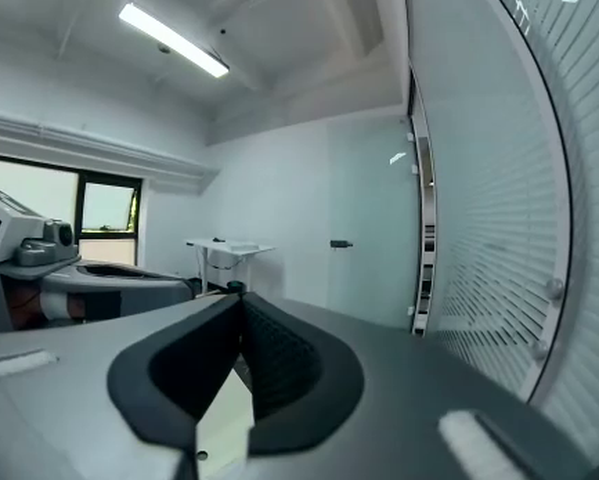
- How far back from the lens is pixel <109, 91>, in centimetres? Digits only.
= 150.7
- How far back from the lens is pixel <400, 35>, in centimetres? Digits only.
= 103.2
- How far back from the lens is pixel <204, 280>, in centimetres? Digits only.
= 297.4
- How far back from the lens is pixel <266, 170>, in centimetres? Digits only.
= 275.7
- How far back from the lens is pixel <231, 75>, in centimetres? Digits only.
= 234.1
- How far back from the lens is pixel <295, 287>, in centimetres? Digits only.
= 271.9
